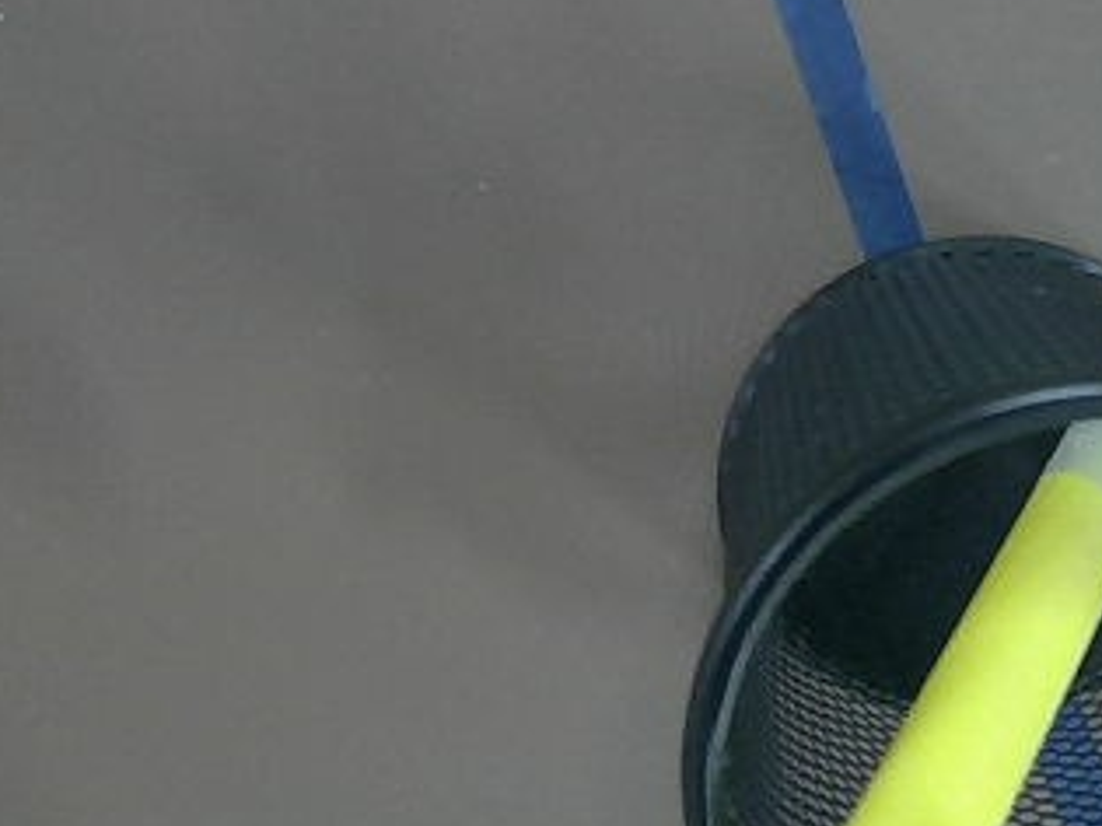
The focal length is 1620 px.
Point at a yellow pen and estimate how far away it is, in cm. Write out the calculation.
Position in the image: (963, 789)
Opposite edges: (890, 746), (1012, 807)
Span in pixels = sqrt((1012 - 890)^2 + (807 - 746)^2) = 136 px
True span ≈ 1.5 cm
Depth = focal length * true span / span in pixels = 1620 * 1.5 / 136 = 17.9 cm
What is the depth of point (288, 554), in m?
0.269
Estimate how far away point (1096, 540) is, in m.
0.210
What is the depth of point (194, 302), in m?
0.258
